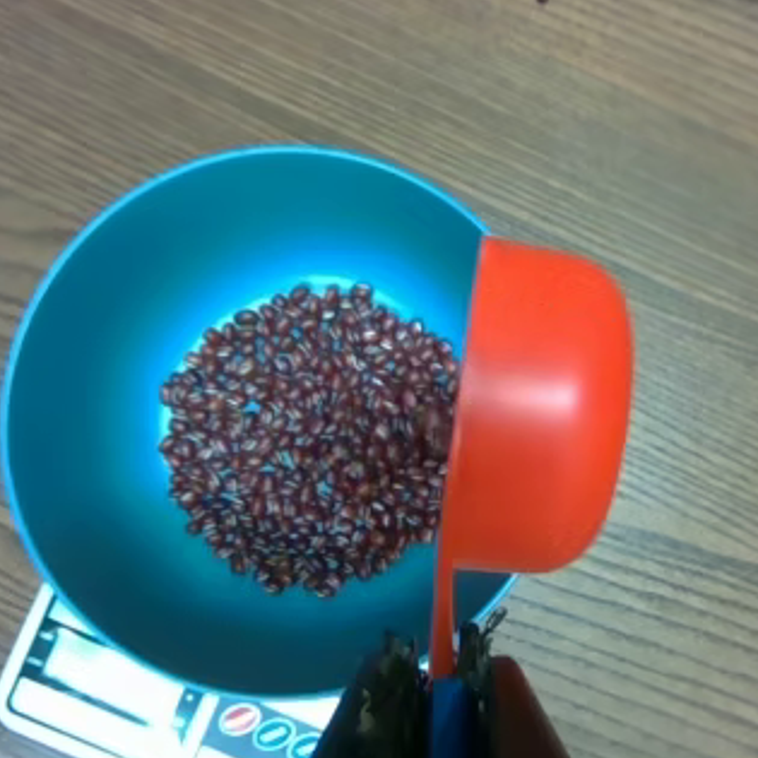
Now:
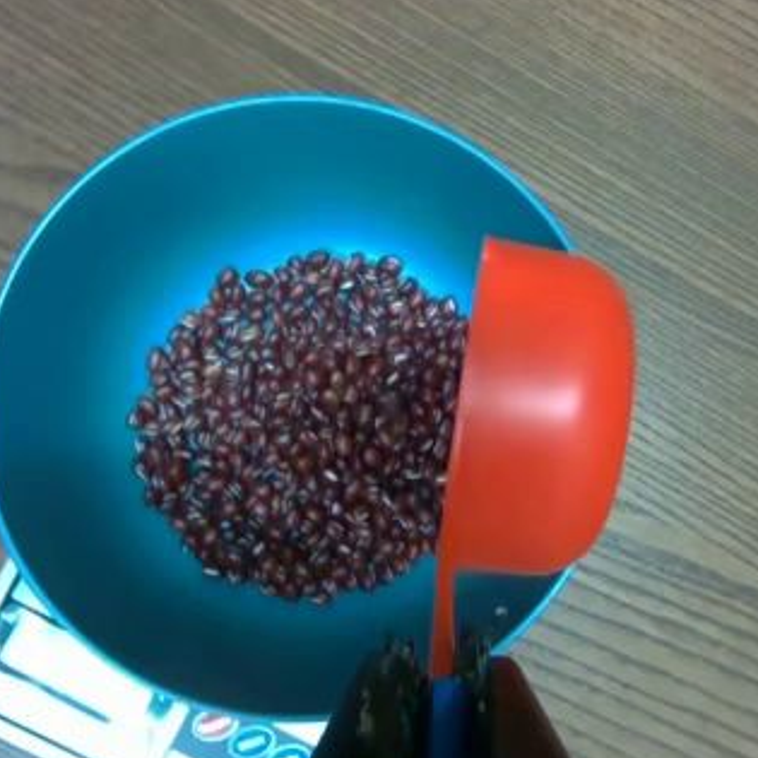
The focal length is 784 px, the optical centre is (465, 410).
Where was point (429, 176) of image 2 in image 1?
[384, 207]
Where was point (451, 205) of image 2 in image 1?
[407, 230]
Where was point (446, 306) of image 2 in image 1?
[413, 328]
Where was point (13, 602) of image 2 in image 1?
[51, 622]
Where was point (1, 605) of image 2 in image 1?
[40, 625]
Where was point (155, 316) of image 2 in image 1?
[156, 357]
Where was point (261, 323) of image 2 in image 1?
[254, 356]
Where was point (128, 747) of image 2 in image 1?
[164, 746]
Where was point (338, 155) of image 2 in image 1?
[302, 196]
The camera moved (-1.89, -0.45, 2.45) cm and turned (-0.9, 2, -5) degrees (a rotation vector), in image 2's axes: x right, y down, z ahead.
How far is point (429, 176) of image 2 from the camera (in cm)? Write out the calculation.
Match in image 1: (384, 207)
Lens distortion: small
Without the rotation = (384, 207) rotated by (0.9, -2, 5) degrees = (375, 185)
Parallax in x = 375 − 429 = -54 px
Pixels from centre = 375 − 465 = -90 px
Depth = (focal length × move right − pixels from centre × move ahead) ÷ parallax = (784 × (-1.89) − (-90) × 2.45) ÷ (-54) = (-1481.76 − (-220.5)) ÷ (-54) = -1261.26 ÷ (-54) = 23.4 cm
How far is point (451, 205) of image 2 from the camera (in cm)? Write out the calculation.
Match in image 1: (407, 230)
Lens distortion: small
Without the rotation = (407, 230) rotated by (0.9, -2, 5) degrees = (396, 211)
Parallax in x = 396 − 451 = -55 px
Pixels from centre = 396 − 465 = -69 px
Depth = (focal length × move right − pixels from centre × move ahead) ÷ parallax = (784 × (-1.89) − (-69) × 2.45) ÷ (-55) = (-1481.76 − (-169.05)) ÷ (-55) = -1312.71 ÷ (-55) = 23.9 cm
